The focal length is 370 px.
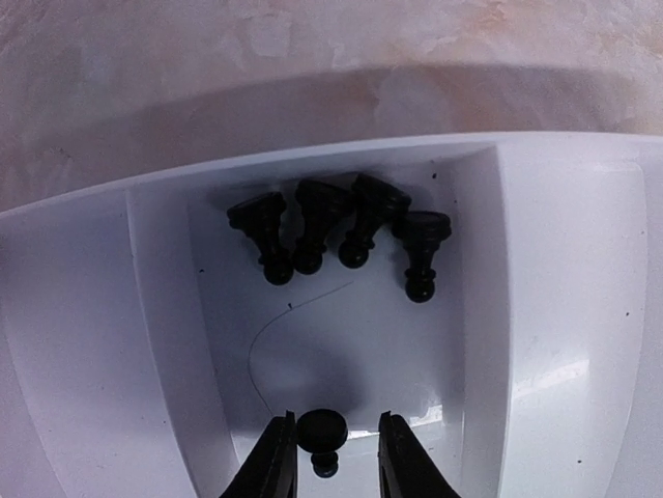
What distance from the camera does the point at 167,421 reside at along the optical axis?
109 millimetres

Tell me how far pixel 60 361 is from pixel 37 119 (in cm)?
9.3

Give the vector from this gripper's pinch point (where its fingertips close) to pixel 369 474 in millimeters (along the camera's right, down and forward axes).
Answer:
(11, 27, 15)

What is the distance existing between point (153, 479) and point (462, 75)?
7.14 inches

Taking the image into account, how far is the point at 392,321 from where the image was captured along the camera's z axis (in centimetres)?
10.4

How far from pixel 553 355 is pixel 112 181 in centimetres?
15.8

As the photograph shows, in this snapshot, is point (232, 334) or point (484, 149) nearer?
point (484, 149)

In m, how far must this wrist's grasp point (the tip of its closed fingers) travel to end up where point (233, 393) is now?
0.036

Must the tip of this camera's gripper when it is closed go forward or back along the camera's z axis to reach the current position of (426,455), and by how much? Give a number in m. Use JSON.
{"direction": "back", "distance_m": 0.024}

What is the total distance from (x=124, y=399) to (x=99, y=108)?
0.102 metres

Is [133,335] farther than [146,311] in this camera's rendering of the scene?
Yes

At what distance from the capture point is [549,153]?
0.323ft

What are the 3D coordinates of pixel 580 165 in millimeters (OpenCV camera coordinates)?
(81, -27, 99)

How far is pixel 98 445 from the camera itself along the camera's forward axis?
0.111m

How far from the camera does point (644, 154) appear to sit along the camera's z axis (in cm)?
9.8

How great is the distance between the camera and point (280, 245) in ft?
0.322

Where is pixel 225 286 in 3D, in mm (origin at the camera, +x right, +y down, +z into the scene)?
(-32, 11, 104)

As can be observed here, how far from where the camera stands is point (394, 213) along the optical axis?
9.2 cm

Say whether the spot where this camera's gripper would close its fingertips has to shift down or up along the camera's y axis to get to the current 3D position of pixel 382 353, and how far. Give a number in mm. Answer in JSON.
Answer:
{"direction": "up", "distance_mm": 20}

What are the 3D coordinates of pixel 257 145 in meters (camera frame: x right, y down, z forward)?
(-0.022, -0.030, 0.102)

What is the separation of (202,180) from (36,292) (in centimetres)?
8.9

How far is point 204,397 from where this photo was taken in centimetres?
9.6

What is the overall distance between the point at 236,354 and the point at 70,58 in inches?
4.89

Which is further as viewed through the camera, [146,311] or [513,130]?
[513,130]

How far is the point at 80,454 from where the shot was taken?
0.112 metres
